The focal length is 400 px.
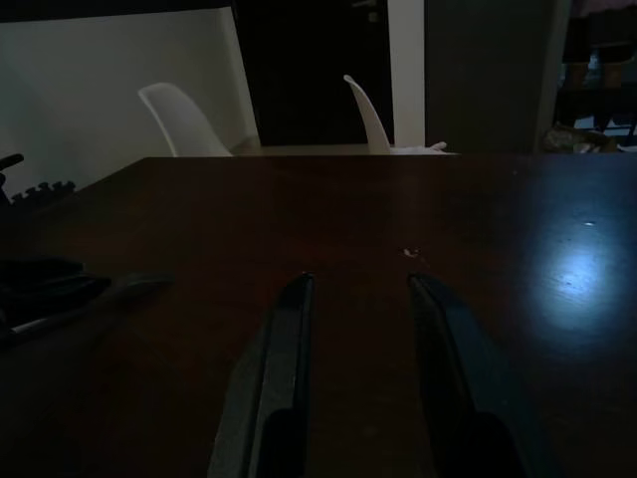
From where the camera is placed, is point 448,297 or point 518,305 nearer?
point 448,297

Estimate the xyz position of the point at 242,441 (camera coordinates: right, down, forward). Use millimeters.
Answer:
(-12, 32, 63)

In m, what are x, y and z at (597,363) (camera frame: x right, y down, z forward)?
(0.157, 0.071, 0.227)

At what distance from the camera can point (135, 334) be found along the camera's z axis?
0.306 meters

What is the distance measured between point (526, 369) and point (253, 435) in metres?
0.214

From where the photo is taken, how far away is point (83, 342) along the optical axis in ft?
1.001

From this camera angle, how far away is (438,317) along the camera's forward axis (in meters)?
0.083

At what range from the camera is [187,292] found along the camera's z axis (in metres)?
0.346

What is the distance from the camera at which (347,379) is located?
24.0cm

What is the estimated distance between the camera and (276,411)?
0.214 feet

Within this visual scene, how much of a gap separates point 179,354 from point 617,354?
0.887 ft

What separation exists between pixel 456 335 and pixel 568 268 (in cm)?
27.8

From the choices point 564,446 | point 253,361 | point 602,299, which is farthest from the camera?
point 602,299

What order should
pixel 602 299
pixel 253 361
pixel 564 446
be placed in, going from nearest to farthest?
pixel 253 361
pixel 564 446
pixel 602 299

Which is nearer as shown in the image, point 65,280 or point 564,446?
point 564,446

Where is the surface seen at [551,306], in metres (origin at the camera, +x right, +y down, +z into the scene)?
(0.158, 0.046, 0.272)

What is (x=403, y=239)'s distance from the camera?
37.3cm

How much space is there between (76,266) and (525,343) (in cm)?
33.6

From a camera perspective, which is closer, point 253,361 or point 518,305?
point 253,361

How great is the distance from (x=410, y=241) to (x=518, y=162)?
222 millimetres

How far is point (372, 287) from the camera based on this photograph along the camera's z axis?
1.043 ft

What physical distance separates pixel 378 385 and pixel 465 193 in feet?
0.899

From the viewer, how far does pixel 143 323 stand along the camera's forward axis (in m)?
0.315
